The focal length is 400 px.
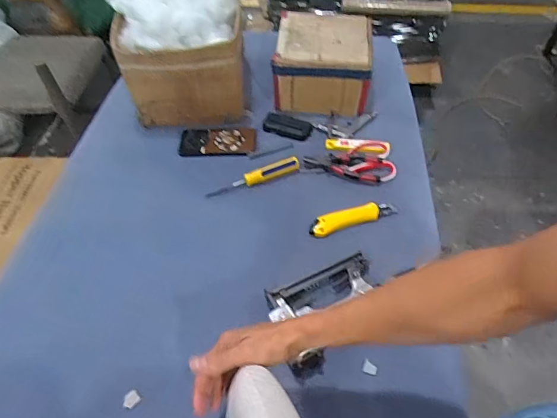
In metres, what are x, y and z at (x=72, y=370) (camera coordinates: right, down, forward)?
(-0.300, 0.236, 0.584)

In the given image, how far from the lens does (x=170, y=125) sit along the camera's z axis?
92.1 cm

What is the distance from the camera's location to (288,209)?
0.76 m

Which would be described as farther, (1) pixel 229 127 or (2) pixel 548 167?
(2) pixel 548 167

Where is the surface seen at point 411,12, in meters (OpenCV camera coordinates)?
(0.659, -0.977, 1.987)

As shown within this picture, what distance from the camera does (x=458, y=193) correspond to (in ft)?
5.81

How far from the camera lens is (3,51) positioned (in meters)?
1.57

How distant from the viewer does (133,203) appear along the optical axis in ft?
2.44

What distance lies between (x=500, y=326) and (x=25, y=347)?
63.8 cm

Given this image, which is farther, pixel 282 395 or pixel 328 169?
pixel 328 169

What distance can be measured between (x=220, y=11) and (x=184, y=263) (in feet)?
1.83

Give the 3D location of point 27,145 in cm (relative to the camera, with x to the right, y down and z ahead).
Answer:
(-126.7, -31.9, 202.2)

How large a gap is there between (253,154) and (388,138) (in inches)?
11.73

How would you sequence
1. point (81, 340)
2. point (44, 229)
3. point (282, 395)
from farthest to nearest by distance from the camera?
point (44, 229) → point (81, 340) → point (282, 395)

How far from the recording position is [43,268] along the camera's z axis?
26.52 inches

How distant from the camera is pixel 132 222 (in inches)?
28.32

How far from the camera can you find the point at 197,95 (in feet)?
2.81

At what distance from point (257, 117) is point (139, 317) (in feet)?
1.73

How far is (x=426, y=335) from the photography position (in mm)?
406

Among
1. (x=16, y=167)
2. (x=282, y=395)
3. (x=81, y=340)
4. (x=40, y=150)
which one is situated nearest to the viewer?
(x=282, y=395)

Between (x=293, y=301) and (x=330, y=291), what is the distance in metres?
0.06

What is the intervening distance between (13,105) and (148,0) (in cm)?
102.2

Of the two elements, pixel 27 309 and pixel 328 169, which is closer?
pixel 27 309
